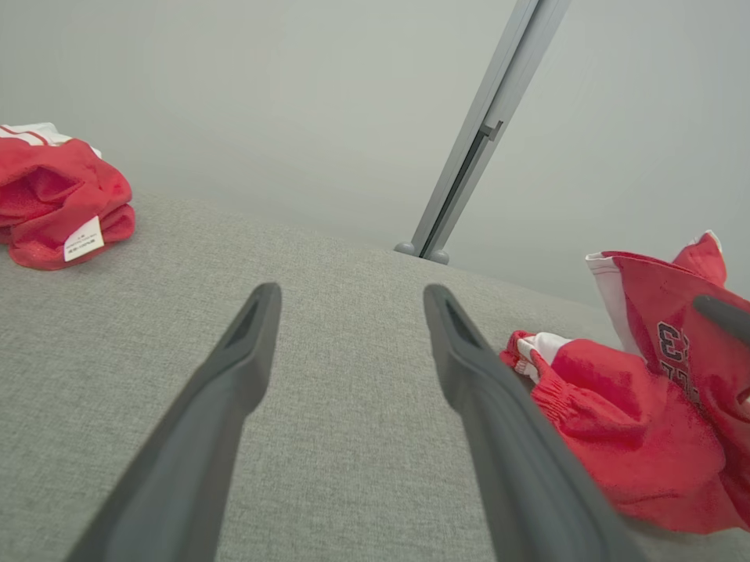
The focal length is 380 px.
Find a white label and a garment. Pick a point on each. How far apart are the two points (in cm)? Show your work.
White label: at (83, 242), depth: about 25.5 cm
Garment: at (7, 183), depth: about 23.8 cm
Offset in the image plane: about 5.5 cm
Depth offset = 25.5 - 23.8 = 1.7 cm
Straight-line distance = sqrt(offset in the image plane^2 + depth offset^2) = sqrt(5.5^2 + 1.7^2) = 5.8 cm
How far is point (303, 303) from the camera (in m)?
0.305
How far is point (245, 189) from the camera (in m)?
0.688
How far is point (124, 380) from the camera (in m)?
0.208
